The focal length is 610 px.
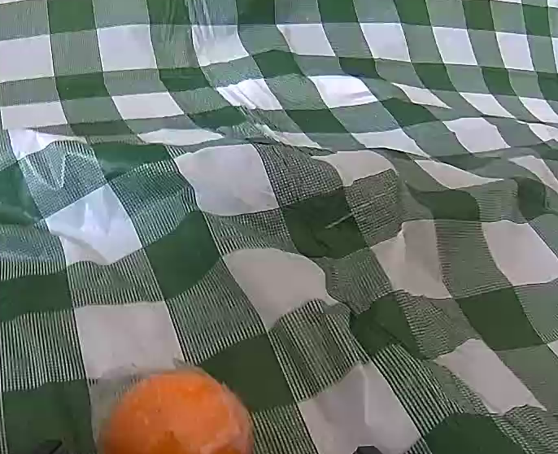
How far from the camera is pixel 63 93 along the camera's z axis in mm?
318

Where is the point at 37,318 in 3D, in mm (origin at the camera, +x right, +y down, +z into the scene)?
(-81, 30, 192)

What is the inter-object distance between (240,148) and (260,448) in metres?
0.125

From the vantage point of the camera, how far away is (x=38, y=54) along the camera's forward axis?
32.9cm

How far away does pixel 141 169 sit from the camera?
23.3 centimetres

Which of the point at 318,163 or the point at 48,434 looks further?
the point at 318,163

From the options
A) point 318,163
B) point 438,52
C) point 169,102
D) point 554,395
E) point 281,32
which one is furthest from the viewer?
point 438,52

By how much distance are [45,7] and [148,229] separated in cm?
19.7

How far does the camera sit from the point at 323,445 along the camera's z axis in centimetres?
15.4

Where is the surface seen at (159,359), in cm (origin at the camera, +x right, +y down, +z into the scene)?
(-3.7, 4.1, 18.6)

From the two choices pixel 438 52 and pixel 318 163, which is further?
pixel 438 52

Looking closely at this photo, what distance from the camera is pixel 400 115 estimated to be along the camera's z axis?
34.9 centimetres

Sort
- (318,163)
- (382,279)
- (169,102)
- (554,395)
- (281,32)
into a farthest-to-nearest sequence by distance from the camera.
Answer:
(281,32)
(169,102)
(318,163)
(382,279)
(554,395)

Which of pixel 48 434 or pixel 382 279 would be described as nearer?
pixel 48 434

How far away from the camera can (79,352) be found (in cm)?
18.2

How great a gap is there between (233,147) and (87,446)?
0.131 meters

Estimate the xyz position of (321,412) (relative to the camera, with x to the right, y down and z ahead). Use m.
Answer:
(0.012, 0.050, 0.160)

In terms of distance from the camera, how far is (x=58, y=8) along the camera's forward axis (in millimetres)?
338

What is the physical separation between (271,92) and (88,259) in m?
0.169

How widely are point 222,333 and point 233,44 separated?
0.789 feet

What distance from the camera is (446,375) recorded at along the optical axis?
16.5 cm

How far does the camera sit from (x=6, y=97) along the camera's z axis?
30.5 cm

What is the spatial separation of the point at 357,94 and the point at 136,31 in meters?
0.139
